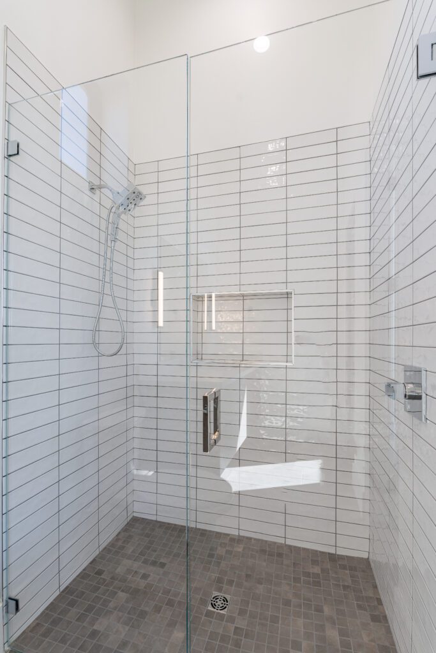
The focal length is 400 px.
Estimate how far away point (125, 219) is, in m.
2.094
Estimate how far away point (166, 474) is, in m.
2.048
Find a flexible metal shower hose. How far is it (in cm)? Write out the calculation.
Pixel: (112, 289)
Edges: (108, 354), (113, 205)
Size in the image = √((113 - 108)² + (354 - 205)²) = 149 px
Actual size ≈ 79.0 cm
Depth = focal length × actual size / size in the image = 400 × 79.0 / 149 = 212.1 cm
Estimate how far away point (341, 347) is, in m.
2.434
